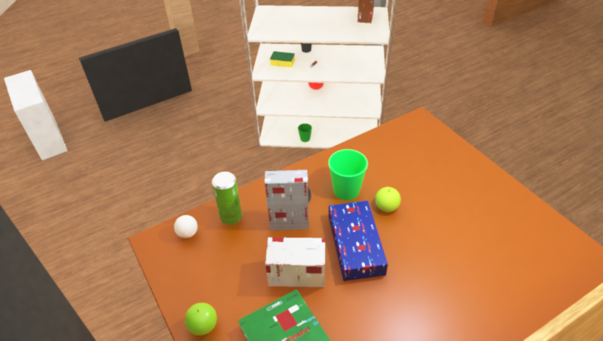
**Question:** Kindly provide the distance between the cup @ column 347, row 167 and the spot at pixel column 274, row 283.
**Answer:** approximately 13.9 inches

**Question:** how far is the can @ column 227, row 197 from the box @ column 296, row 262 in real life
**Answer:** approximately 8.8 inches

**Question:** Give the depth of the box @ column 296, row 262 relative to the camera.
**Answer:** approximately 39.4 inches

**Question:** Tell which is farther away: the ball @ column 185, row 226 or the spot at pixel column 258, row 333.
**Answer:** the ball @ column 185, row 226

